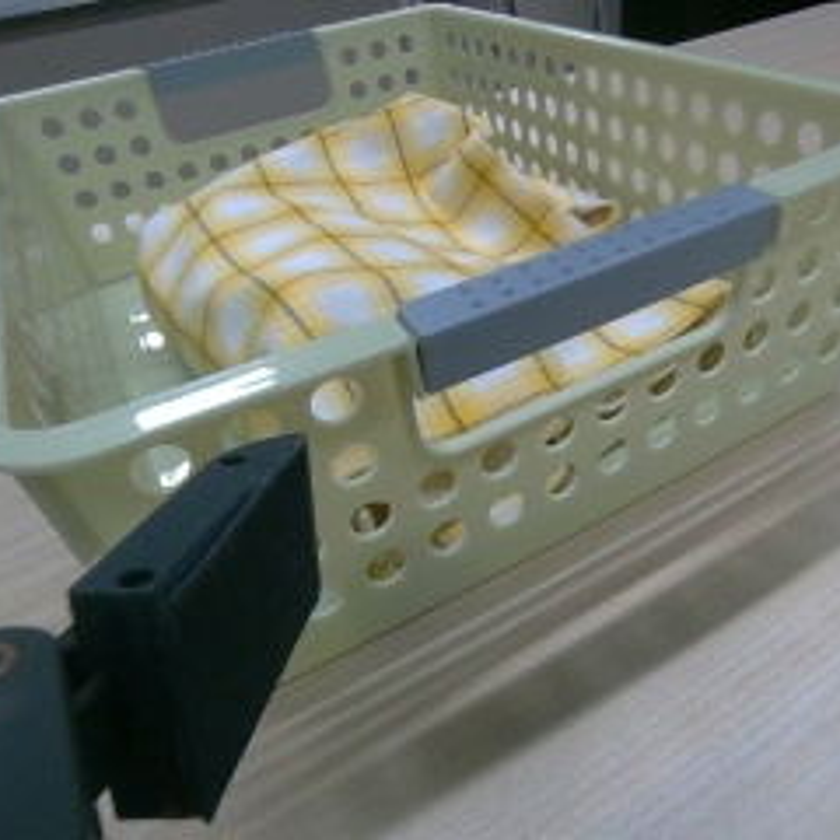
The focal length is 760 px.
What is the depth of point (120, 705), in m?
0.066
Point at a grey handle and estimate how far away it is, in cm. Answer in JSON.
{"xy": [586, 278], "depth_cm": 13.3}
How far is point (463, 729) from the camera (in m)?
0.156
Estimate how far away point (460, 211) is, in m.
0.301
